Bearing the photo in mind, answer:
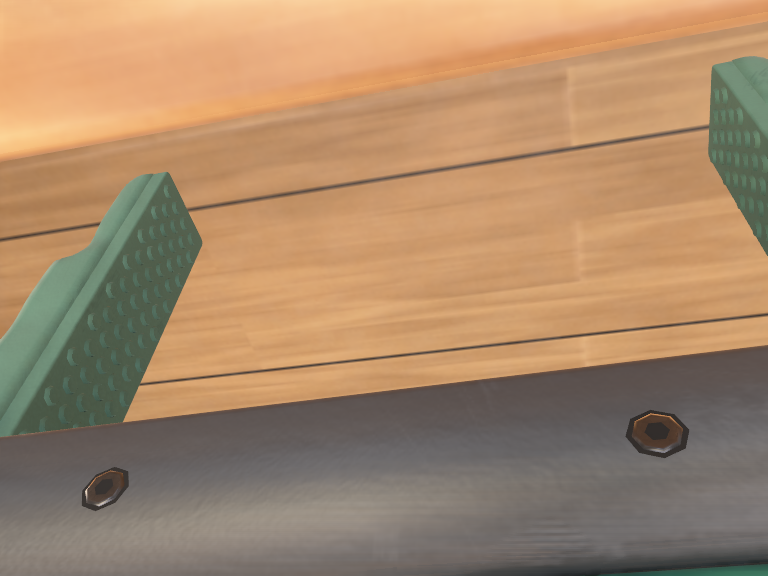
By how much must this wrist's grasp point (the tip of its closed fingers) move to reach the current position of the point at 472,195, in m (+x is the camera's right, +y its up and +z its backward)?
(0.133, 0.122, -0.994)

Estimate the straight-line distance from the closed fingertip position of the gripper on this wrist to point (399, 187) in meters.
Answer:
1.003

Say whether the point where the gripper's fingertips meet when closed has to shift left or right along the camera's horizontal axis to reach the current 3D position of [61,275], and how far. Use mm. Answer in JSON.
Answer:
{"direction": "left", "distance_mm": 68}

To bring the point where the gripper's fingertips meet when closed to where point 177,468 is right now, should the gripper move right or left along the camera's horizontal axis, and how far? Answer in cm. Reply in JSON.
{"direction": "left", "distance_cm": 2.9}

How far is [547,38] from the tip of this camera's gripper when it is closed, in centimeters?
11.2

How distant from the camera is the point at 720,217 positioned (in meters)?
1.140

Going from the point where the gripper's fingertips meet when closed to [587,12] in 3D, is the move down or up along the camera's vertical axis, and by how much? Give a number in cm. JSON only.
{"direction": "up", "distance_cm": 6.2}

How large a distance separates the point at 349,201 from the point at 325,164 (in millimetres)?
76

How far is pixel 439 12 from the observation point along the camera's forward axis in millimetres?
233

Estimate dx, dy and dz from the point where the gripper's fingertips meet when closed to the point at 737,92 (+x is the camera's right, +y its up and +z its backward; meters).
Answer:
(0.051, 0.007, 0.028)

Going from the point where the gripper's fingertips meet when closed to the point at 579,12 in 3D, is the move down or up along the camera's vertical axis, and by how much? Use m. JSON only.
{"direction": "up", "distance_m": 0.062}

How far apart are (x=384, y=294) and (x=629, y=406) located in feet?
4.025

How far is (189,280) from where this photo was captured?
1.297 metres

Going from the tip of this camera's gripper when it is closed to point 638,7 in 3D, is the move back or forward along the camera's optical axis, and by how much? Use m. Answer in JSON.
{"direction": "forward", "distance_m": 0.077}

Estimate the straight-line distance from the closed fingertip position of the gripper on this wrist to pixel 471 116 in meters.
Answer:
0.945

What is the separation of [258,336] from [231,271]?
6.31 inches

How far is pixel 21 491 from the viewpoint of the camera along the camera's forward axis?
71 millimetres

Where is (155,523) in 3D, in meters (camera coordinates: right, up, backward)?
(-0.020, -0.021, -0.063)

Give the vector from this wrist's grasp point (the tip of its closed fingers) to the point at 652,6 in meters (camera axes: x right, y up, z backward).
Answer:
(0.076, 0.063, -0.077)

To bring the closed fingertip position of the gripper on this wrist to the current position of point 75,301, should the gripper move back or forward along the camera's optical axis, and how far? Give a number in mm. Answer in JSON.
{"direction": "back", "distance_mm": 28}
